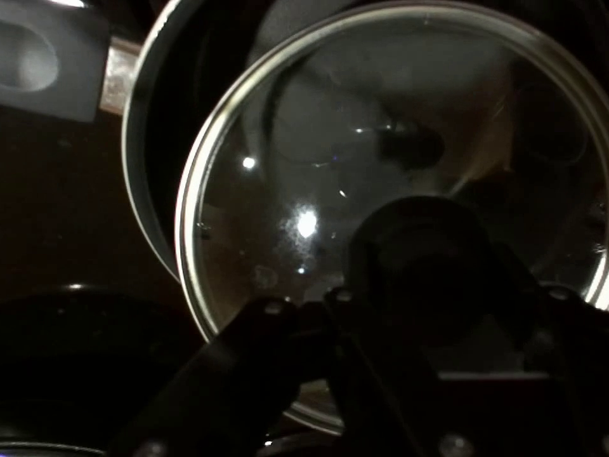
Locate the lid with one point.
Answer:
[328, 158]

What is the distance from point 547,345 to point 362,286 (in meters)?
0.05

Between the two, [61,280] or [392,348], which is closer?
[392,348]

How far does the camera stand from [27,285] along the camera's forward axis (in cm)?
30.6

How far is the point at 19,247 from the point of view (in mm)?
293

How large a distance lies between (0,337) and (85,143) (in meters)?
0.15

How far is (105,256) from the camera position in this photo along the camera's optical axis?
0.30m

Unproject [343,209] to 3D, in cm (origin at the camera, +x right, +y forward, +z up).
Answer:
(1.7, 20.1, 0.8)

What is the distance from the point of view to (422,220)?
0.16 meters

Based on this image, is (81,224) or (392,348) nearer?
(392,348)

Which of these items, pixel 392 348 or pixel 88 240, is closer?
pixel 392 348

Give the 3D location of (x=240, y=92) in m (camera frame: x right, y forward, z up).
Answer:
(-0.023, 0.173, 0.050)

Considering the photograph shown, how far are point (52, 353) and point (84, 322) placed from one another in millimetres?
35

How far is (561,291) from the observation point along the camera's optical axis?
125 mm

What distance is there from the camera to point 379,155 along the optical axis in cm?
19.7

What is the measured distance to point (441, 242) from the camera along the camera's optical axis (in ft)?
0.50

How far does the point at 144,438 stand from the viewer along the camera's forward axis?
0.265 ft

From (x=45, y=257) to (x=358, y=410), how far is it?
0.861 feet
